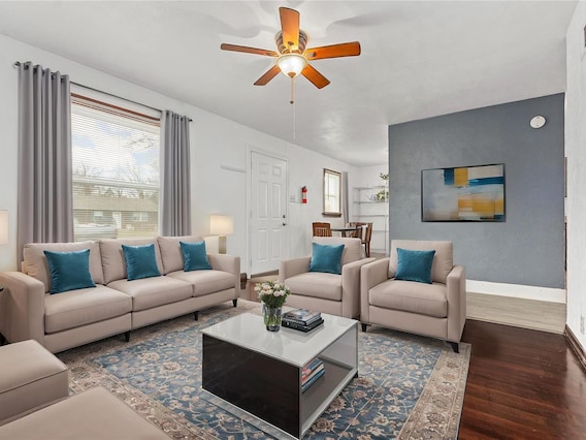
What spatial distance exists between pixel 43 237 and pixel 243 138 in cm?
328

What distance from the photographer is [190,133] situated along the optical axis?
4613mm

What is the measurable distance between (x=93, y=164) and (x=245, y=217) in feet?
7.95

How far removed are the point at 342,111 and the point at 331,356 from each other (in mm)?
3743

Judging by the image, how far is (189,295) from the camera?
321cm

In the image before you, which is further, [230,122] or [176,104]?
[230,122]

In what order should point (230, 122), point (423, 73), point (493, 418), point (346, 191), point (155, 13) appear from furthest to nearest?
point (346, 191) → point (230, 122) → point (423, 73) → point (155, 13) → point (493, 418)

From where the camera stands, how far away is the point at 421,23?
8.58 ft

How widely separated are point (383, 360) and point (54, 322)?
2463 millimetres

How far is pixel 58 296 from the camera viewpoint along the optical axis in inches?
101

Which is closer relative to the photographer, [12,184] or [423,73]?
[12,184]

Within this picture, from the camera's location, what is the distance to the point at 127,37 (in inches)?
116

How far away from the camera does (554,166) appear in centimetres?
406

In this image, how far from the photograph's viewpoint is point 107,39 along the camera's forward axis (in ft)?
9.76

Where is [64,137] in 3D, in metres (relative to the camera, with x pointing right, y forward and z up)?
(-2.35, 3.27, 0.85)

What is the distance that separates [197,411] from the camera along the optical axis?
179 centimetres

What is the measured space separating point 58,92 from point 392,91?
3.76 meters

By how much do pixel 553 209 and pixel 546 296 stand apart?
1175 mm

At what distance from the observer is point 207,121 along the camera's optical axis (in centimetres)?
486

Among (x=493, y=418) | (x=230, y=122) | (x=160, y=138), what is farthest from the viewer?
(x=230, y=122)

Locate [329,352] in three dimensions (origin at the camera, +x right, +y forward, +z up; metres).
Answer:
(0.25, 2.13, -0.91)

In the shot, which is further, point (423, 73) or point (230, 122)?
point (230, 122)

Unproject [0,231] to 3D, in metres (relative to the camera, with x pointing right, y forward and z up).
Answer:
(-2.34, 2.56, -0.09)
